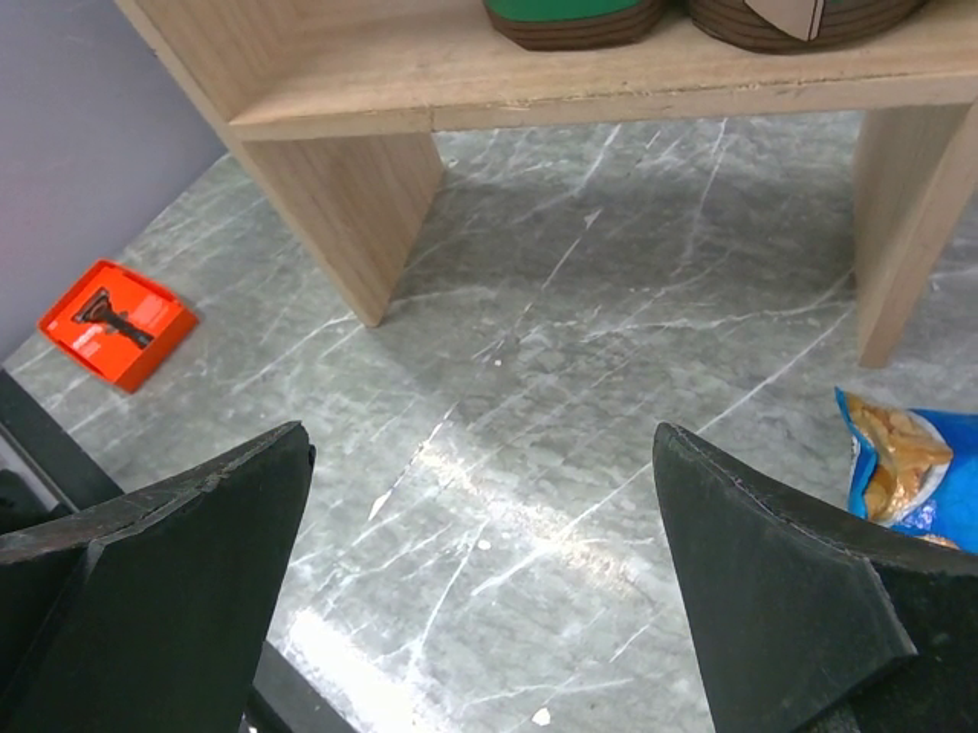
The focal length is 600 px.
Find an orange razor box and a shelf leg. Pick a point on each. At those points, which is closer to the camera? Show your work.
Orange razor box: pixel (116, 321), depth ≈ 61.3 cm
Shelf leg: pixel (914, 151), depth ≈ 30.8 cm
Compare the depths: 30.8 < 61.3
Answer: shelf leg
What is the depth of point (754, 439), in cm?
39.1
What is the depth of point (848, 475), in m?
0.363
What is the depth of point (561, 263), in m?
0.513
